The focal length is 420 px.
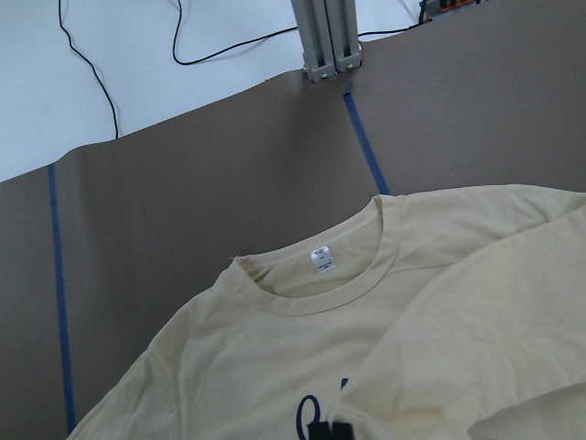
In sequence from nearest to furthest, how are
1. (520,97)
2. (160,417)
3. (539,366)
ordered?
(539,366) < (160,417) < (520,97)

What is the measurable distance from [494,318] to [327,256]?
6.65 inches

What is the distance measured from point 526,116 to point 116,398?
530 mm

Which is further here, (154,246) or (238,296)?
(154,246)

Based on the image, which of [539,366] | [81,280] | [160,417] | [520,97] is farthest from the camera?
[81,280]

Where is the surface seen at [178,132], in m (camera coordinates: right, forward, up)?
(-0.149, 0.543, 0.110)

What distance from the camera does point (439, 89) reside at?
0.49m

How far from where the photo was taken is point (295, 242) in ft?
1.52

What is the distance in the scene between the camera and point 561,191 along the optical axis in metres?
0.42

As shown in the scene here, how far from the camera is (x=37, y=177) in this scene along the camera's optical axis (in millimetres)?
566

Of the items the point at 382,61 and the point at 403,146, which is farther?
the point at 382,61

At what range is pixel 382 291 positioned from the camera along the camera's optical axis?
0.43 meters

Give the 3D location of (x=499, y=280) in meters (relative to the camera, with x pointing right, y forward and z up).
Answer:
(0.189, 0.391, -0.057)

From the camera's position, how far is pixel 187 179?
518 millimetres

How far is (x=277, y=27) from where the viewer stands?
698 millimetres

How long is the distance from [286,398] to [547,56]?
1.528 ft

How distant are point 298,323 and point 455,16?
1.345ft

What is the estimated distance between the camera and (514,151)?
44.8 centimetres

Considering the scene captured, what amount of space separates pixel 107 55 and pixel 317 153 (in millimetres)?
494

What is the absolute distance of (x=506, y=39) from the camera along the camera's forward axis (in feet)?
1.61

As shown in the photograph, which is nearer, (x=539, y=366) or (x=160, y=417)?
(x=539, y=366)

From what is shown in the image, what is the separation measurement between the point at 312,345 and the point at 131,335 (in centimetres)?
20.3

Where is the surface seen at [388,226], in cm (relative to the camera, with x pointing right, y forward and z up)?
(10.0, 44.7, -0.9)
